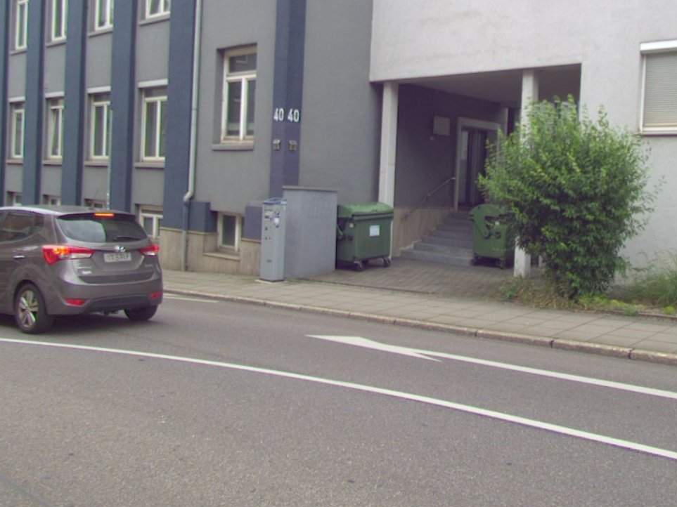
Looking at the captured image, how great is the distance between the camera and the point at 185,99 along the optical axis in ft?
57.5

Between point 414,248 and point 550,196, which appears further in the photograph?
point 414,248

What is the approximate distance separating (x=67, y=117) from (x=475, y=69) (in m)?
13.6

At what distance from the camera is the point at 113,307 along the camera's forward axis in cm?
840

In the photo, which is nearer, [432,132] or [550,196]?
[550,196]

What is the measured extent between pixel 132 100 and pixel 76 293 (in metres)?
12.3

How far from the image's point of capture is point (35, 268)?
8.90 meters

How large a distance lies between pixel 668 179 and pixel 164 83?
12.7 m

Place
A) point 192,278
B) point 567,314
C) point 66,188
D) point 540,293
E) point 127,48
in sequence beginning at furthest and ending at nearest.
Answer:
point 66,188 → point 127,48 → point 540,293 → point 567,314 → point 192,278

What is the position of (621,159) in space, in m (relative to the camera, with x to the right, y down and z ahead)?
(4.27, -1.38, 10.24)

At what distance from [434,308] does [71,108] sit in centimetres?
1560

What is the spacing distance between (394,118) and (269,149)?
3.23m

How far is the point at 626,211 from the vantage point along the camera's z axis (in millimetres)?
10138

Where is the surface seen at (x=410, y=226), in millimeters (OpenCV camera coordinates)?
(1898, -685, 18154)

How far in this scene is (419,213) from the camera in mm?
18359

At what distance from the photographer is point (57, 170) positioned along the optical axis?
23.0 metres

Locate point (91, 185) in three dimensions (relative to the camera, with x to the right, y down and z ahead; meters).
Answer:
(-7.33, -2.00, 21.45)

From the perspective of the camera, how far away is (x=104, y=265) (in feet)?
27.4

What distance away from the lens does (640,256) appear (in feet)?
40.2

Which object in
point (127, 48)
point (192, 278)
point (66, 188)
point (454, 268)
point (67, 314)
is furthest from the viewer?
point (66, 188)

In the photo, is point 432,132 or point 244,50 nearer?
point 244,50

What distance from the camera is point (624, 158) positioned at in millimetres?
10040

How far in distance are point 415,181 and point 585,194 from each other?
8.51 metres
